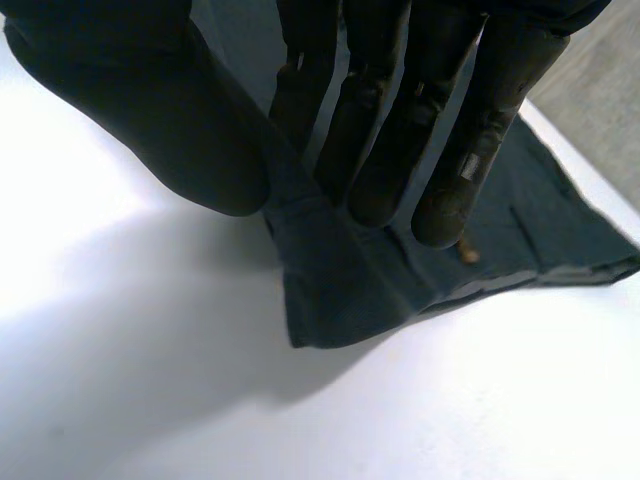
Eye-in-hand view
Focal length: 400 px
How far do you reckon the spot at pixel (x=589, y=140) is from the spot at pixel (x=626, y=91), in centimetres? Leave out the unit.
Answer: 7.7
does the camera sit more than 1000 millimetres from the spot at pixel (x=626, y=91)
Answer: no
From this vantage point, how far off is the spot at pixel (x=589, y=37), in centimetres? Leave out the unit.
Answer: 58.0
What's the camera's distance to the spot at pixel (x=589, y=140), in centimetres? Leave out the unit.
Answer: 60.4
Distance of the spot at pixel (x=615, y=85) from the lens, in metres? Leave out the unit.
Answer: 0.569
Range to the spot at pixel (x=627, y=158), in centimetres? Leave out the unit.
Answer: 57.5
